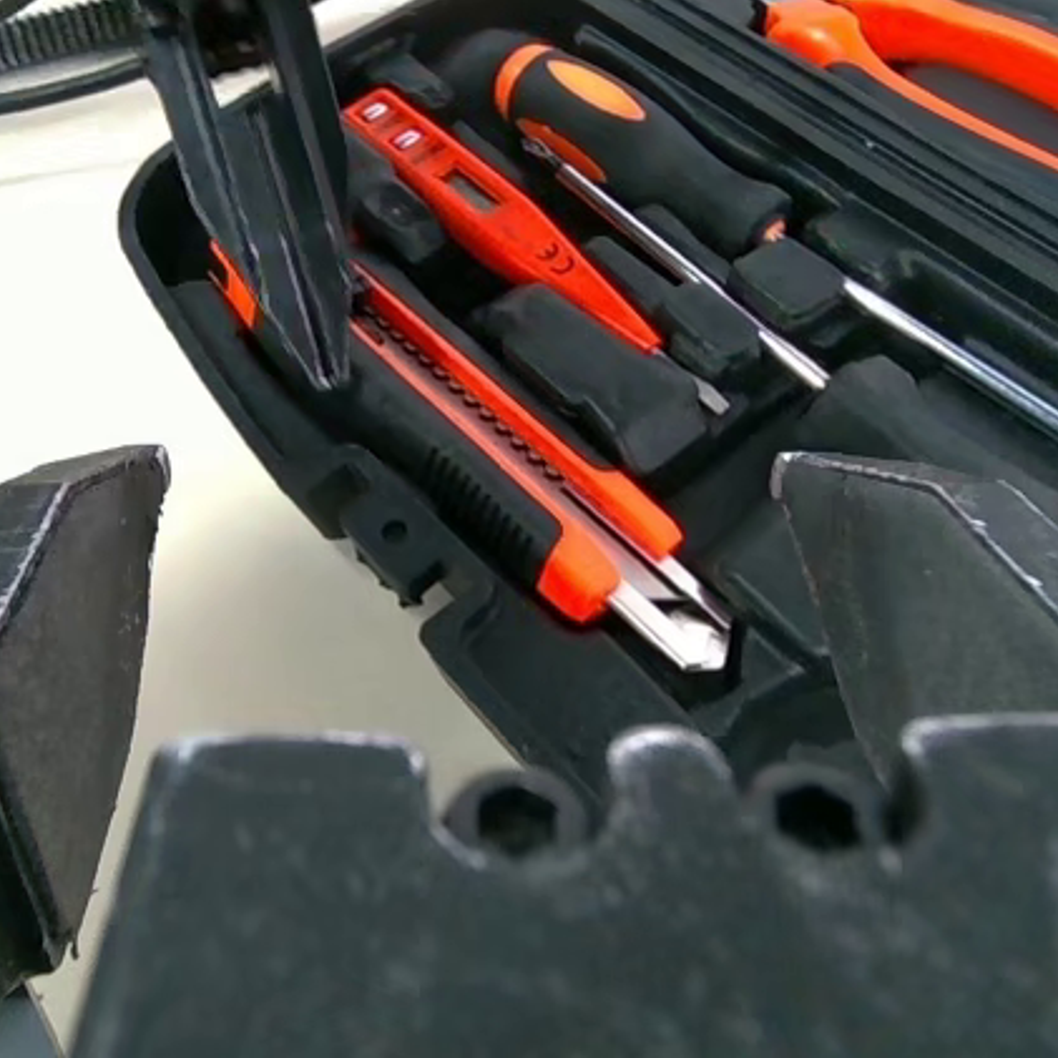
The range from the camera to the long screwdriver located at x=672, y=167 is 226 millimetres.
Edge to edge, the small tester screwdriver located at x=481, y=214 spans 18 millimetres.
Seen from the camera, of the small tester screwdriver located at x=481, y=214 and the utility knife the further one is the small tester screwdriver.
